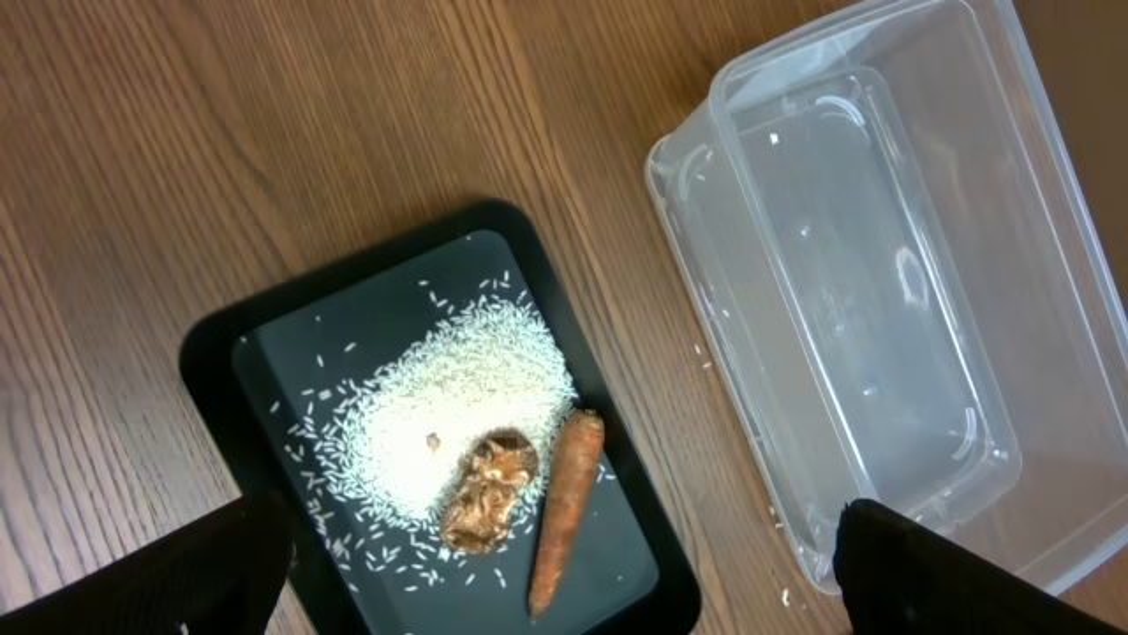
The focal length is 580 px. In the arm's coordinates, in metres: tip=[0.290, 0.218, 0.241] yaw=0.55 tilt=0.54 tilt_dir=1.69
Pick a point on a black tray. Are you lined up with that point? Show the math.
Black tray: at (256, 344)
Spot straight below the gripper: (462, 390)
Error right in the image ~ -0.112 m
Error up in the image ~ 0.025 m
Image right, in the arm's axes = (cos(yaw), sin(yaw)) = (cos(0.55), sin(0.55)) = (0.853, 0.523)
Image up, in the arm's axes = (-sin(yaw), cos(yaw)) = (-0.523, 0.853)
Move = error right * image right + error up * image up = -0.112 * (0.853, 0.523) + 0.025 * (-0.523, 0.853) = (-0.109, -0.037) m
Goal = tip + move = (0.290, 0.218) + (-0.109, -0.037) = (0.181, 0.181) m
Length of the move = sqrt((-0.109)**2 + (-0.037)**2) = 0.115 m
Lined up (within 0.02 m)? 0.115 >= 0.02, so no
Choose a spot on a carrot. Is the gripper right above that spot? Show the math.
Carrot: at (582, 431)
Spot straight below the gripper: (462, 390)
Error right in the image ~ 0.065 m
Error up in the image ~ -0.022 m
Image right, in the arm's axes = (cos(yaw), sin(yaw)) = (cos(0.55), sin(0.55)) = (0.853, 0.523)
Image up, in the arm's axes = (-sin(yaw), cos(yaw)) = (-0.523, 0.853)
Move = error right * image right + error up * image up = 0.065 * (0.853, 0.523) + (-0.022) * (-0.523, 0.853) = (0.067, 0.015) m
Goal = tip + move = (0.290, 0.218) + (0.067, 0.015) = (0.357, 0.233) m
Length of the move = sqrt(0.067**2 + 0.015**2) = 0.069 m
Lined up (within 0.02 m)? 0.069 >= 0.02, so no
